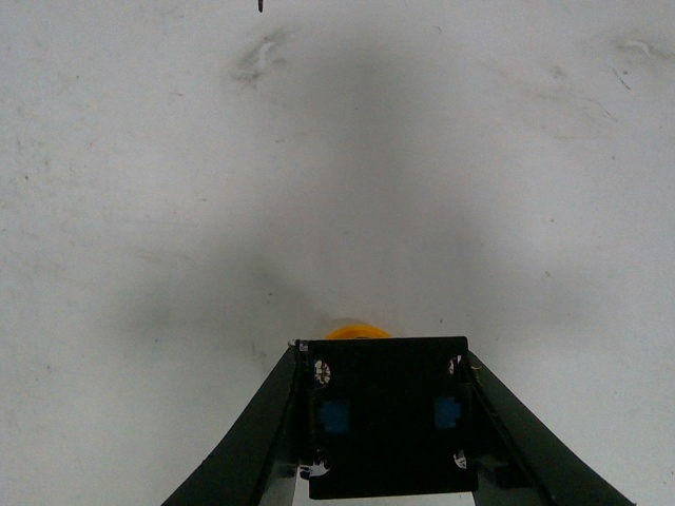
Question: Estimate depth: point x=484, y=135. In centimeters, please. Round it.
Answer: 18cm.

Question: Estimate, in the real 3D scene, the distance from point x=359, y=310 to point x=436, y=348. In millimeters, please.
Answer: Roughly 77mm in a straight line.

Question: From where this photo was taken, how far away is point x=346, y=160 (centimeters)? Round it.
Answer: Looks like 17cm.

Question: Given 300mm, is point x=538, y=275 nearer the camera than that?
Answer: Yes

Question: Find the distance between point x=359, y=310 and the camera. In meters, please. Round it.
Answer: It's about 0.16m away.

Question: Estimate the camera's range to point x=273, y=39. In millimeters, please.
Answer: That's 183mm.

